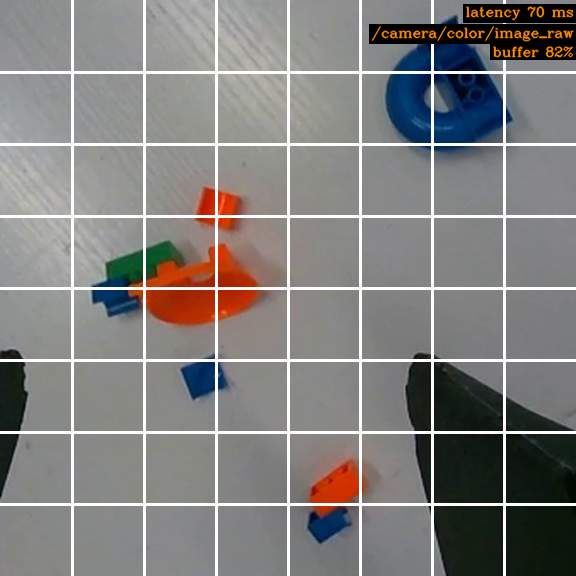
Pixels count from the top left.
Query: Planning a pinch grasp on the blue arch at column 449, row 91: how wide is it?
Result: 41 mm
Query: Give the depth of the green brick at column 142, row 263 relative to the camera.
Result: 294 mm
